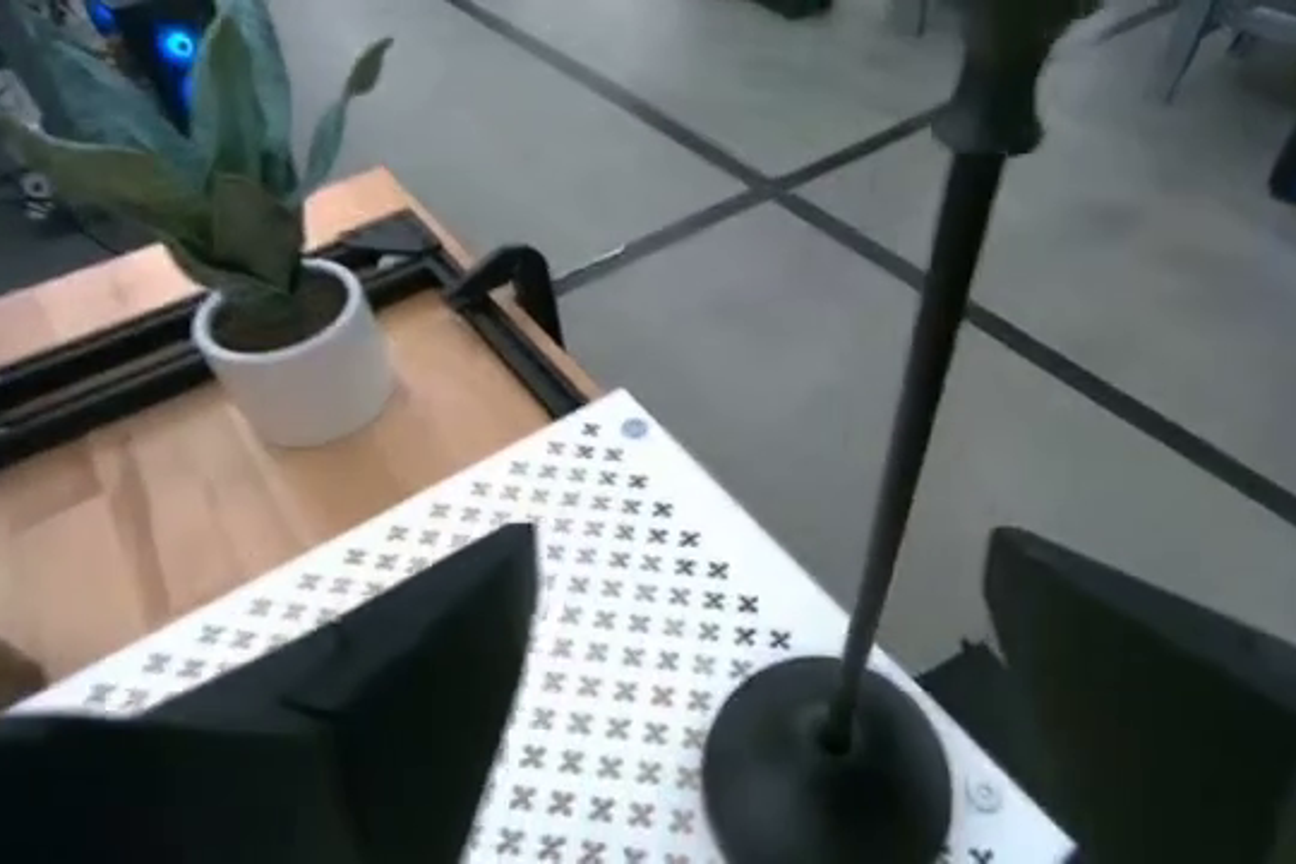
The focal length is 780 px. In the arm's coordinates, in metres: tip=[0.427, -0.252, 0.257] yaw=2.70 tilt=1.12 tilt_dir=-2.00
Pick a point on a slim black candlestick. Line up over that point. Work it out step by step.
Slim black candlestick: at (826, 776)
Spot straight below the gripper: (752, 834)
Error right in the picture ≈ 0.020 m
Error up in the picture ≈ 0.012 m
Picture right, in the arm's axes = (cos(yaw), sin(yaw)) = (cos(2.70), sin(2.70)) = (-0.904, 0.427)
Picture up, in the arm's axes = (-sin(yaw), cos(yaw)) = (-0.427, -0.904)
Move = error right * picture right + error up * picture up = 0.020 * (-0.904, 0.427) + 0.012 * (-0.427, -0.904) = (-0.023, -0.002) m
Goal = tip + move = (0.427, -0.252) + (-0.023, -0.002) = (0.404, -0.254) m
Length of the move = sqrt((-0.023)^2 + (-0.002)^2) = 0.023 m
Lined up before moving (within 0.02 m)? 0.023 >= 0.02, so no
